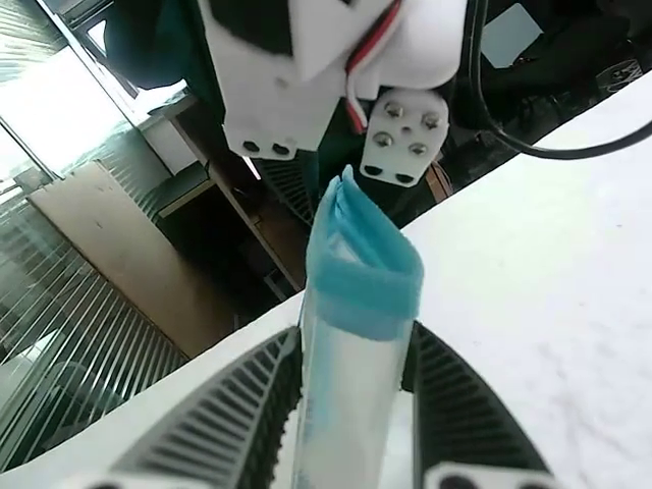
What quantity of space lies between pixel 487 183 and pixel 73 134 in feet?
5.05

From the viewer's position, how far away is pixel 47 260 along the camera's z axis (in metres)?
1.07

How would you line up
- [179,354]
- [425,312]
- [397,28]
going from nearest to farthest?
[397,28] < [425,312] < [179,354]

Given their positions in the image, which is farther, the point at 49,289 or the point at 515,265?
the point at 49,289

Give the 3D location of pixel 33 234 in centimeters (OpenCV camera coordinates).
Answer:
(-67.3, -2.8, 106.3)

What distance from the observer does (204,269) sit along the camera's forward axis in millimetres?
1828

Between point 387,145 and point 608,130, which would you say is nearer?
point 387,145

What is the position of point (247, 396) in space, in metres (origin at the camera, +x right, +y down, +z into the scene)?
(-0.018, 0.034, 0.104)

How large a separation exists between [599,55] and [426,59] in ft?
5.62

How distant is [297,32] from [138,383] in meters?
1.18

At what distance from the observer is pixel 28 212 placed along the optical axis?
3.517 ft

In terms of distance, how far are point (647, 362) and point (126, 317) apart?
1.20 meters

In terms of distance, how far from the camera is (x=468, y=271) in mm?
389

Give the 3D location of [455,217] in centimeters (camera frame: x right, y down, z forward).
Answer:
(13.4, -3.0, 47.3)

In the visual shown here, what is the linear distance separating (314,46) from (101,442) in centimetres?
51.0

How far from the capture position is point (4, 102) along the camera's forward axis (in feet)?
4.44

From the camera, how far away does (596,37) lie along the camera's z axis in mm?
1477

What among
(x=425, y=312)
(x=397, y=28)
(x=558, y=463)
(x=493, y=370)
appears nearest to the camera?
(x=397, y=28)

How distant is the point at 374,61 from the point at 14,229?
3.782 feet

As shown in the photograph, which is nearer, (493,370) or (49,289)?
(493,370)

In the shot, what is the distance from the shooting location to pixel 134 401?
0.52 meters

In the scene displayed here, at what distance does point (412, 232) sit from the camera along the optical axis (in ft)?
1.63

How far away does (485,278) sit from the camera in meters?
0.37
